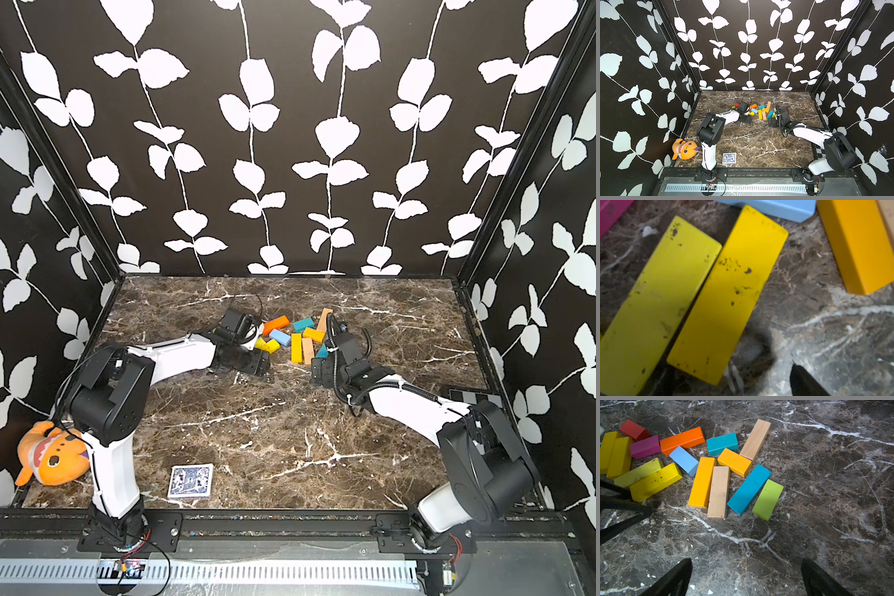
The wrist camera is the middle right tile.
measured fingertip distance to the yellow-green block at x=651, y=310: 2.2 inches
Image-frame vertical shift to point the jaws at the speckled yellow block at x=727, y=295: Up
forward reach from the gripper tips to the speckled yellow block at x=727, y=295: 0.6 inches
